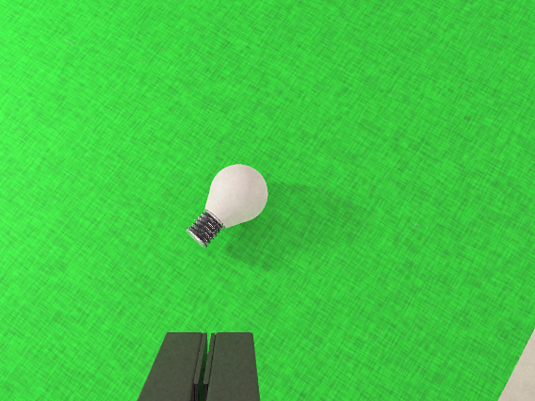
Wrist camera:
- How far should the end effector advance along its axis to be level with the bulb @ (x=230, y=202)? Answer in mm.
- 293mm
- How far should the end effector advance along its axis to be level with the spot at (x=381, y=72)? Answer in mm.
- 406mm
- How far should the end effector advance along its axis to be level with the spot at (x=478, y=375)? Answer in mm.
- 265mm
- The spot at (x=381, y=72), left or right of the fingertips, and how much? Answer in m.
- 0.147m to the right
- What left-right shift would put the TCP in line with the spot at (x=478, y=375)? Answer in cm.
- 21.2cm to the right
